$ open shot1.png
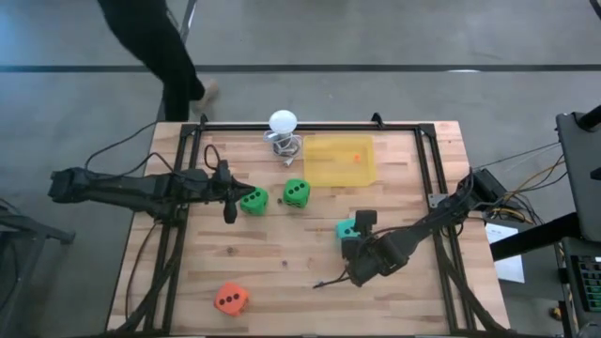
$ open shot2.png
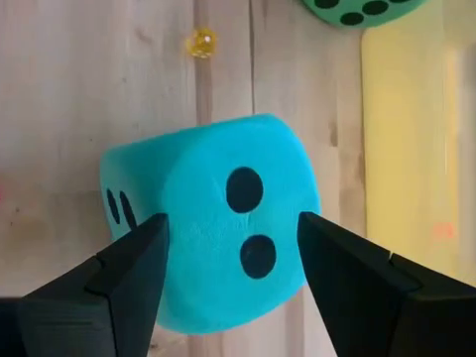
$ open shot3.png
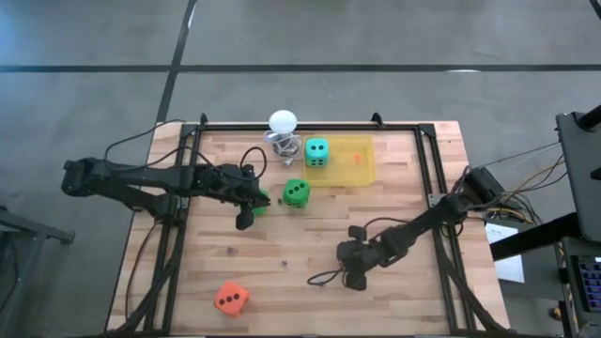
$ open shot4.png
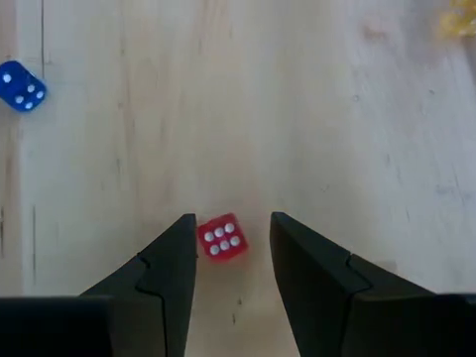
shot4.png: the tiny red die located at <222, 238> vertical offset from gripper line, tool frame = 0.5 centimeters down
